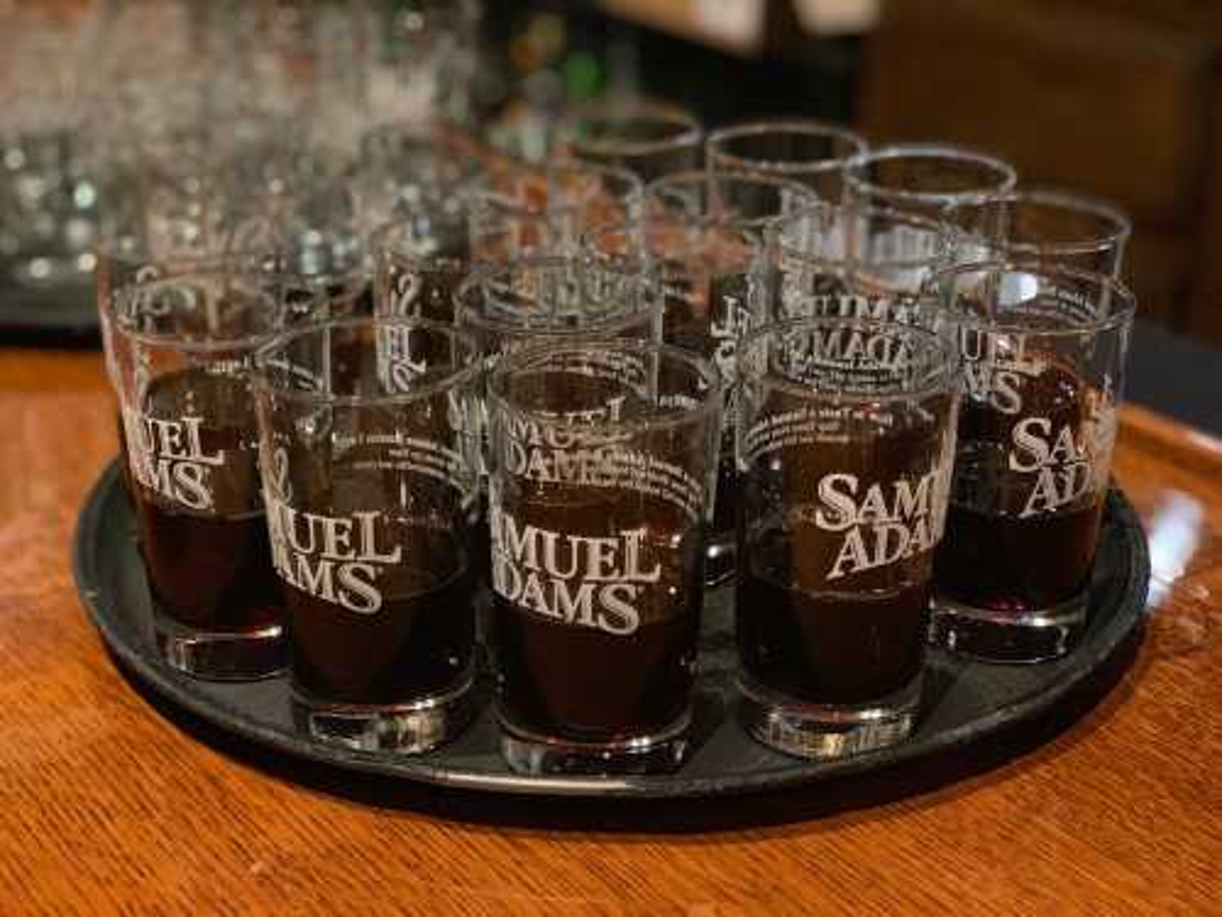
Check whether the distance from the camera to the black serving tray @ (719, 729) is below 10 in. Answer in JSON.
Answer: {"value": false}
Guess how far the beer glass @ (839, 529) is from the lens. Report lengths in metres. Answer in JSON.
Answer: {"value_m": 0.745}
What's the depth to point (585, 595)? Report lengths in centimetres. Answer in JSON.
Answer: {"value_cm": 73.1}
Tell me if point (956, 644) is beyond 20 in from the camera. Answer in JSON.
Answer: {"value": true}
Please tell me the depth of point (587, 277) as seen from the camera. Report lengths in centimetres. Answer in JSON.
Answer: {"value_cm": 83.6}
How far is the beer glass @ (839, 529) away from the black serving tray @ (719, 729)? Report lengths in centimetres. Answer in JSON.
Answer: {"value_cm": 7.6}
